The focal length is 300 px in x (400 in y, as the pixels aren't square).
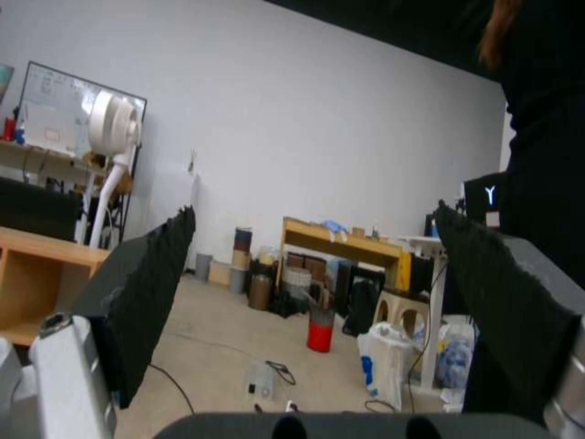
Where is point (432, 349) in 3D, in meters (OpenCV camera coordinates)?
(0.933, 0.662, 1.957)

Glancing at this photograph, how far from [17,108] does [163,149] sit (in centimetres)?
182.0

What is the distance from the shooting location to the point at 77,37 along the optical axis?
4.079 metres

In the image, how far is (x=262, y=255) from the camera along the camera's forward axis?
346.8 centimetres

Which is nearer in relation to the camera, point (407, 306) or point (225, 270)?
point (407, 306)

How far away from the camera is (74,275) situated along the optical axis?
129.6cm

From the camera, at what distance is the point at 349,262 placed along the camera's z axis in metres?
3.758

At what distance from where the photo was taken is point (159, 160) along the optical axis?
416.3 cm

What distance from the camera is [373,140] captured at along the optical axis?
4.659 m

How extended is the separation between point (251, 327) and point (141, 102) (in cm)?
300.5

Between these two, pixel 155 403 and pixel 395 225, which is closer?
pixel 155 403

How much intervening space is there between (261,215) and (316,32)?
2.326 meters

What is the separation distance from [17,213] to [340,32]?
448.2 centimetres

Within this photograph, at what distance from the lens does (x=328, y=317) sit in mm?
2256

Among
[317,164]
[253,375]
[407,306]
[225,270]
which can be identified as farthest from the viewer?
[317,164]

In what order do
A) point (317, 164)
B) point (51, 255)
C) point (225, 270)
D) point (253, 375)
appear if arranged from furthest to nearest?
point (317, 164), point (225, 270), point (253, 375), point (51, 255)

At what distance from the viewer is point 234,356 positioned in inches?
70.50

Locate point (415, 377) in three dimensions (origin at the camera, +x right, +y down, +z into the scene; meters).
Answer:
(0.859, 0.834, 2.042)

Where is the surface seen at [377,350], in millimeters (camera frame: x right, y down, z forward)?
(487, 573, 1683)

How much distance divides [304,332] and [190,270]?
6.803 ft

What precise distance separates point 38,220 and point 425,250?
2.155 m

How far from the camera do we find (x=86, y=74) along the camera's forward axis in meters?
4.070

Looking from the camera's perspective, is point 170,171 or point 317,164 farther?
point 317,164
